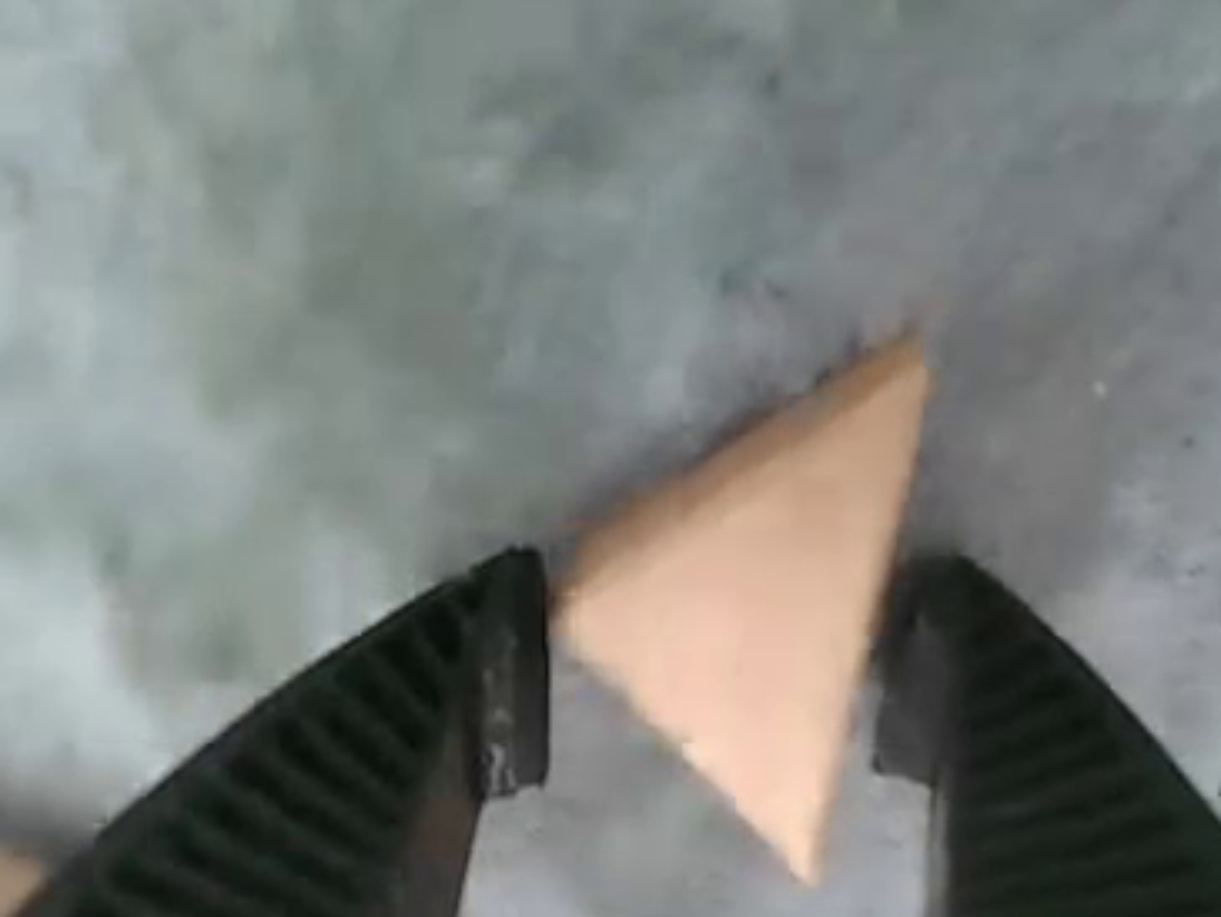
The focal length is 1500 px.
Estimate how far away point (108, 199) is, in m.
0.114
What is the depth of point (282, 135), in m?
0.111
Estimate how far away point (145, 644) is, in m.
0.128
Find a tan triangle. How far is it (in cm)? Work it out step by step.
Location: (761, 550)
Edge pixels: (584, 540), (877, 611)
Span in the image = √((877 - 584)² + (611 - 540)²) = 301 px
Physical span ≈ 2.3 cm
Depth = focal length · physical span / span in the image = 1500 · 2.3 / 301 = 11.5 cm
